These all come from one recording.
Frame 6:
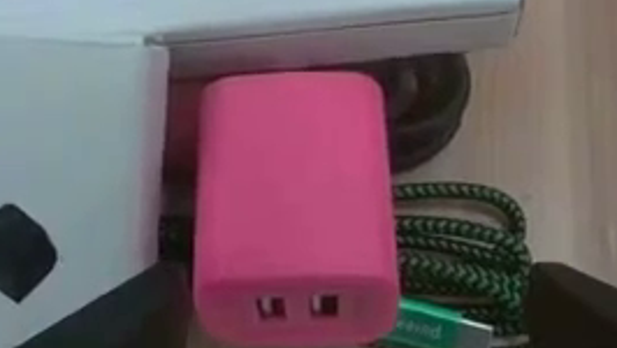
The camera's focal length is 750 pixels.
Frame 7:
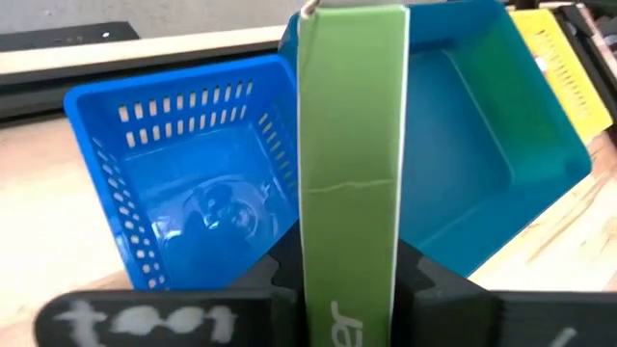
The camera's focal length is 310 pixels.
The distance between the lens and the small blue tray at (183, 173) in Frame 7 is 190 mm.
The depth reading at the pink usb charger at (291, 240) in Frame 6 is 114 mm.
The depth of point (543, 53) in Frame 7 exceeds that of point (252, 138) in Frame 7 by 158 mm.
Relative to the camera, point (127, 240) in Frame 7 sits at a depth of 128 mm.
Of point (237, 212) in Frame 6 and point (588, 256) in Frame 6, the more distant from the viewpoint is point (588, 256) in Frame 6.
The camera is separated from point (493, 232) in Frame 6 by 154 mm.
